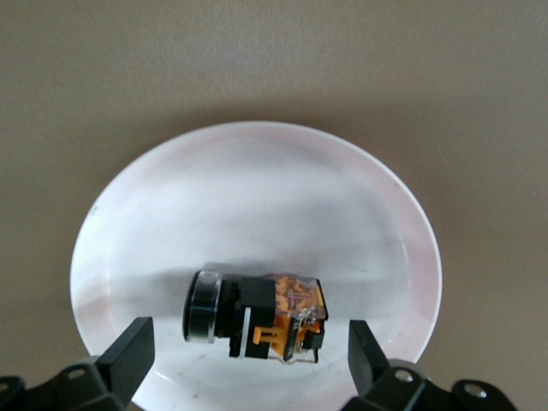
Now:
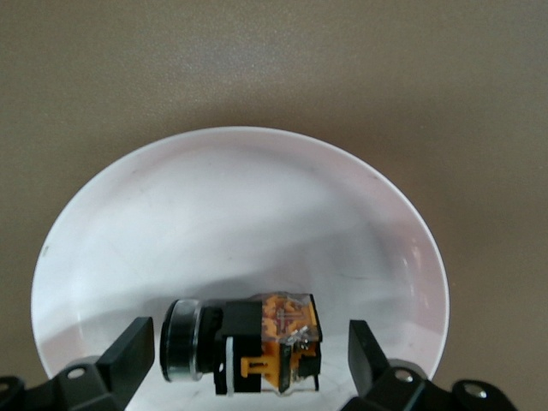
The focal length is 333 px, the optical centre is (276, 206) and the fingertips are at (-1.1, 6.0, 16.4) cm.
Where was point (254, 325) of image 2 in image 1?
[269, 299]
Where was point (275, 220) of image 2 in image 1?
[296, 208]
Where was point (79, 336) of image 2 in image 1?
[107, 296]
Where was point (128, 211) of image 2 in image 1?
[168, 184]
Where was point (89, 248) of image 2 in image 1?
[128, 214]
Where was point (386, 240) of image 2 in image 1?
[391, 234]
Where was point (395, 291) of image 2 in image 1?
[393, 283]
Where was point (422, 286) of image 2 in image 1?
[419, 280]
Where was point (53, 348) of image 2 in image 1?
[86, 311]
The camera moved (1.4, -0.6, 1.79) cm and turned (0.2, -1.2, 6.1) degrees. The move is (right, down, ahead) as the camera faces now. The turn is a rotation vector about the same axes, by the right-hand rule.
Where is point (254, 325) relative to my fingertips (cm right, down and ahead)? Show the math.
Same point in image 1: (269, 299)
Lens distortion: small
Without the rotation = (269, 299) rotated by (-0.2, 1.2, -6.1) degrees = (286, 300)
Shift in x = 286 - 254 = 32 px
Pixels from centre = 286 - 276 = 10 px
Depth = (focal length * move right - pixels from centre * move ahead) / shift = (333 * 1.4 - 10 * 1.79) / 32 = (466.2 - 17.9) / 32 = 448.3 / 32 = 14.0 cm
Right of the camera = (x - centre x) * depth / focal length = (254 - 276) * 14.0 / 333 = -0.9 cm
Down from the camera = (y - centre y) * depth / focal length = (325 - 206) * 14.0 / 333 = 5.0 cm
Offset = (right, down, depth) - fingertips = (-0.9, 5.0, 14.0) - (-1.1, 6.0, 16.4) = (0.2, -1.0, -2.4) cm
Between the fingers? maybe
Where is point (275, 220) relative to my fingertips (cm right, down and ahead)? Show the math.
Same point in image 1: (296, 208)
Lens distortion: small
Without the rotation = (296, 208) rotated by (-0.2, 1.2, -6.1) degrees = (303, 207)
Shift in x = 303 - 275 = 28 px
Pixels from centre = 303 - 276 = 27 px
Depth = (focal length * move right - pixels from centre * move ahead) / shift = (333 * 1.4 - 27 * 1.79) / 28 = (466.2 - 48.33) / 28 = 417.87 / 28 = 14.9 cm
Right of the camera = (x - centre x) * depth / focal length = (275 - 276) * 14.9 / 333 = 0.0 cm
Down from the camera = (y - centre y) * depth / focal length = (220 - 206) * 14.9 / 333 = 0.6 cm
Offset = (right, down, depth) - fingertips = (0.0, 0.6, 14.9) - (-1.1, 6.0, 16.4) = (1.1, -5.4, -1.5) cm
Between the fingers? no
